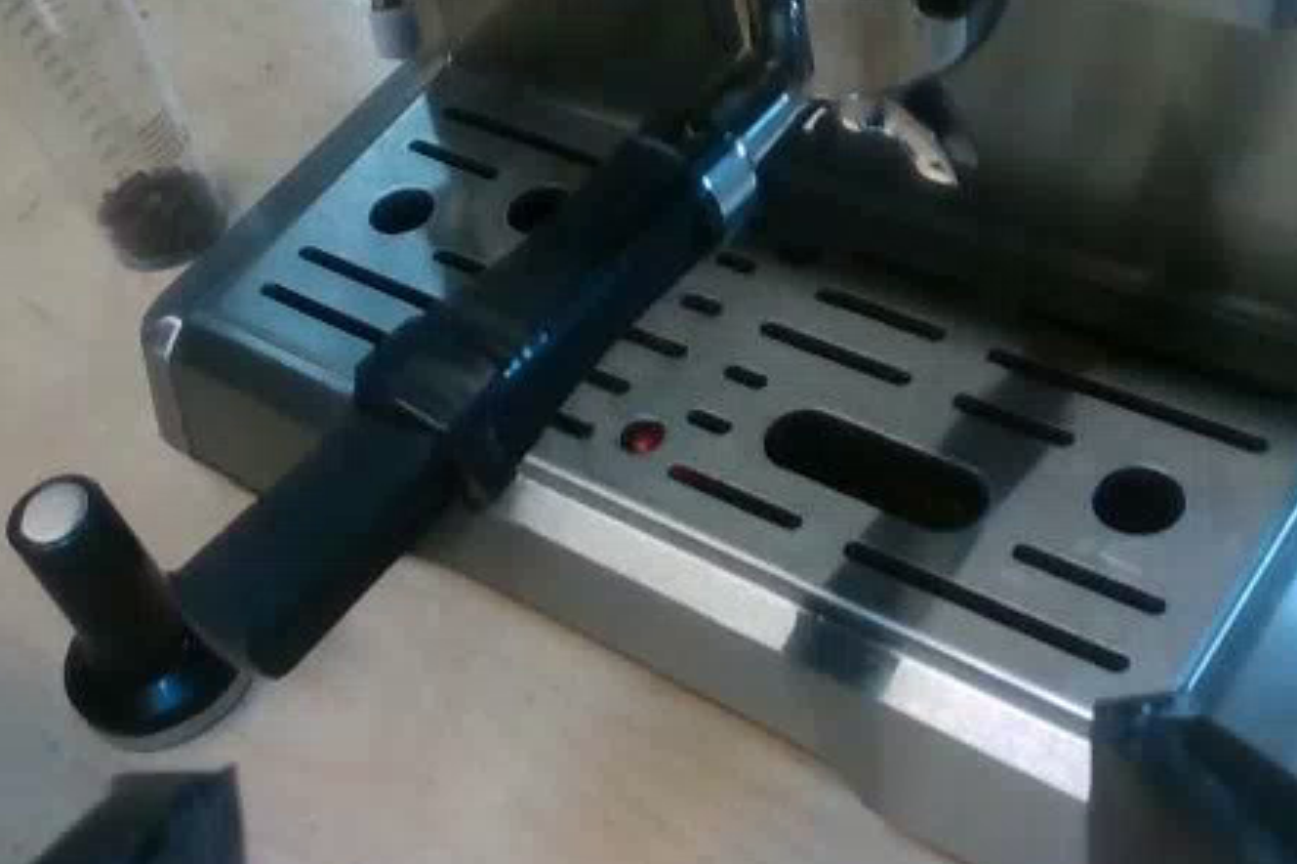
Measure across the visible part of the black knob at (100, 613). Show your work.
Physical span: about 7.5 cm
Opposite edges: (18, 505), (189, 731)
Apparent span = sqrt((189 - 18)^2 + (731 - 505)^2) = 283 px
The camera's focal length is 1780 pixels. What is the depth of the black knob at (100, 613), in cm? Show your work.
Depth = focal length * physical span / apparent span = 1780 * 7.5 / 283 = 47.2 cm
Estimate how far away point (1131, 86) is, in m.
0.40
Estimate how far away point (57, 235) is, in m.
0.62
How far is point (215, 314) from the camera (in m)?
0.49
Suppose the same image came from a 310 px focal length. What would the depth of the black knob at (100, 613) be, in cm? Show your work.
Depth = focal length * physical span / apparent span = 310 * 7.5 / 283 = 8.2 cm
